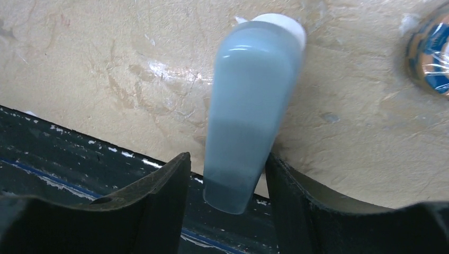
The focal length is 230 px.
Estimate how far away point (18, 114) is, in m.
0.202
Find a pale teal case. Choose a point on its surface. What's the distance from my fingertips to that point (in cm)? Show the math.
Where the fingertips would meet: at (225, 171), depth ≈ 14.8 cm
Pale teal case: at (249, 106), depth ≈ 7.9 cm
Ahead = object depth − fingertip depth = 7.9 − 14.8 = -6.9 cm
Right of the fingertips ≈ 0.9 cm
Down from the fingertips ≈ -3.4 cm
Distance = √(ahead² + right² + down²) = √((-6.9)² + 0.9² + (-3.4)²) = 7.7 cm
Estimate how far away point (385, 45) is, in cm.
10.7
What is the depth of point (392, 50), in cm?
10.7
